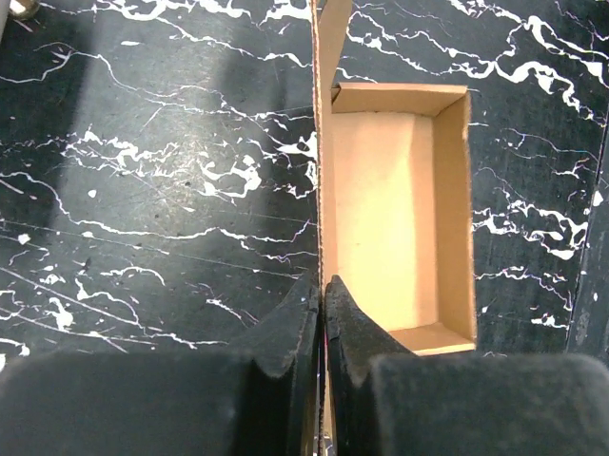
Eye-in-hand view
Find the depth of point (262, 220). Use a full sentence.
The depth of point (262, 220) is 30.1 centimetres.
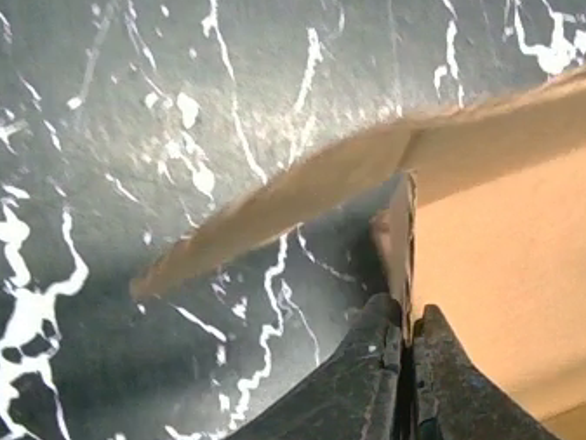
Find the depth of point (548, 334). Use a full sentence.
The depth of point (548, 334) is 25.3 centimetres.
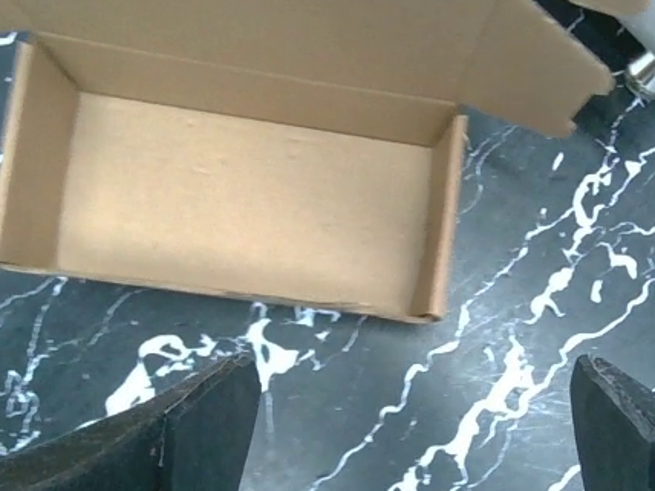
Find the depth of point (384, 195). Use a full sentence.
The depth of point (384, 195) is 33.6 centimetres.
